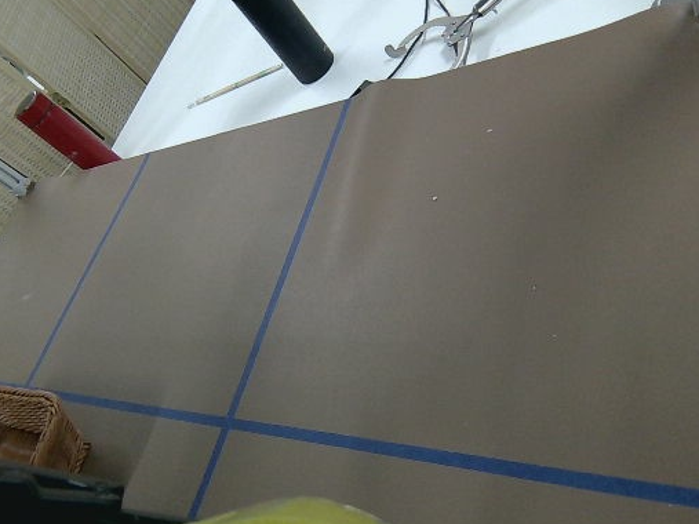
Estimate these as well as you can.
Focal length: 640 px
Q1. Say how far the surface at (x=247, y=149) is from the surface at (x=592, y=266).
A1. 50.2 centimeters.

Q2. Say how far the surface at (x=179, y=167) is from the surface at (x=168, y=217).
A2. 9.8 centimeters.

Q3. Say how far the surface at (x=308, y=210) is from the surface at (x=663, y=44).
A3. 35.8 centimeters.

